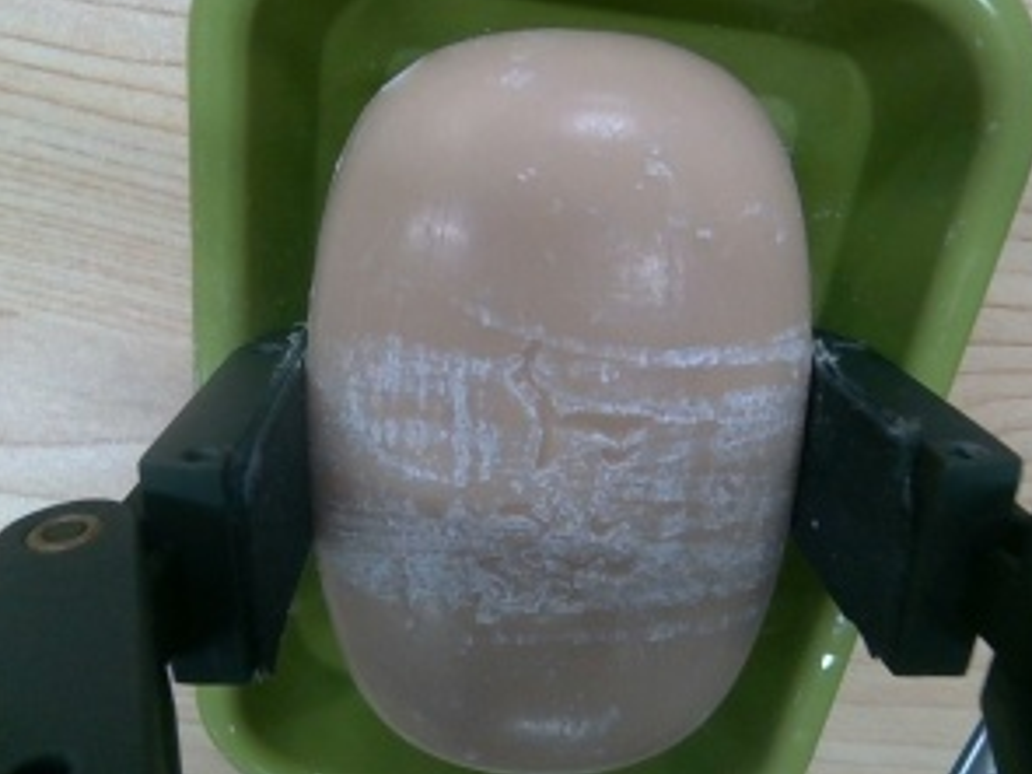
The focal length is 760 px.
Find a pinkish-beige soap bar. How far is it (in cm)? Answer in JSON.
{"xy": [557, 351], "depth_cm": 7.0}
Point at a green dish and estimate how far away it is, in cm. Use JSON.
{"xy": [907, 141], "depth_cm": 10.5}
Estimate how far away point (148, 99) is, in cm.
11.7
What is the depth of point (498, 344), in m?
0.070
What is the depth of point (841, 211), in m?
0.109
